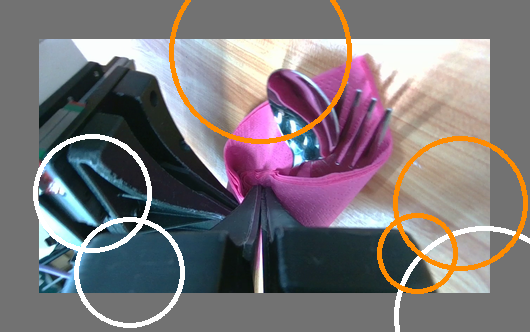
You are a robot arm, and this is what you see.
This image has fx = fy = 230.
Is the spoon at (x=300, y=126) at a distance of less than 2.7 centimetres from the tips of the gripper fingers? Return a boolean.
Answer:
False
